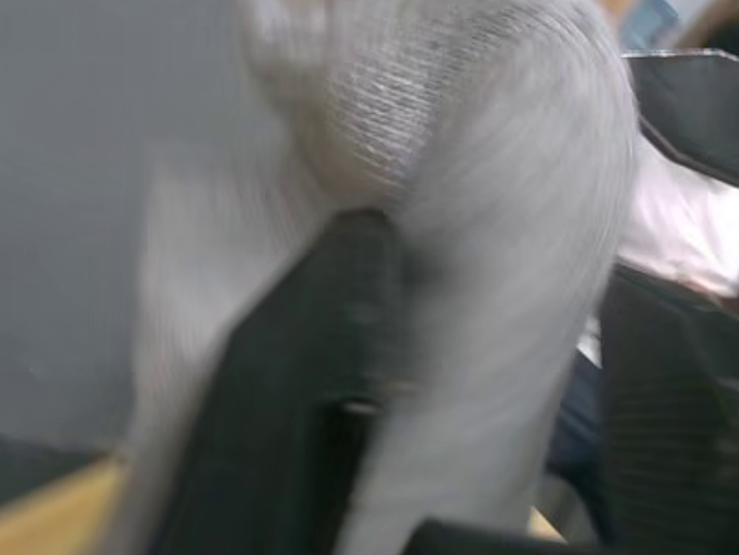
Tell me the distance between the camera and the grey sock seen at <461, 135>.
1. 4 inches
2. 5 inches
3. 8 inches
1.
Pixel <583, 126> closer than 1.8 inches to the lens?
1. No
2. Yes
1.
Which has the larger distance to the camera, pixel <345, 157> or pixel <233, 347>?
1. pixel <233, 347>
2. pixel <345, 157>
2.
